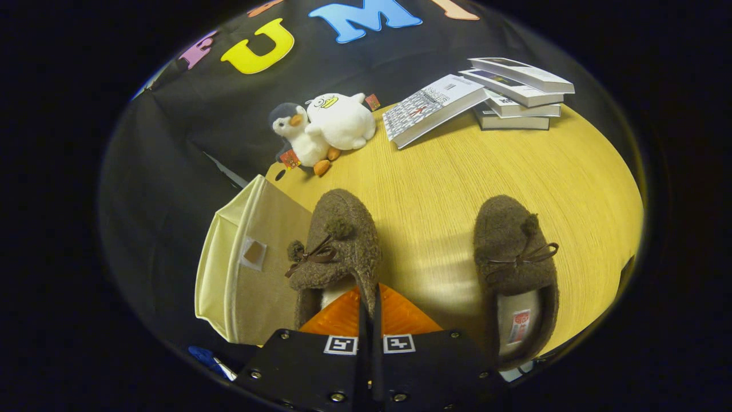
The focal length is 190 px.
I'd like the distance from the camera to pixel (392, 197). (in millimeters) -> approx. 334 mm
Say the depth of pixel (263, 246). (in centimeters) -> approx. 20.0 cm
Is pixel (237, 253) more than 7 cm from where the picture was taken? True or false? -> true
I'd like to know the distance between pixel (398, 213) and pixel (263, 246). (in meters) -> approx. 0.214 m
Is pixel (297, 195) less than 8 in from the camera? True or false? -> false
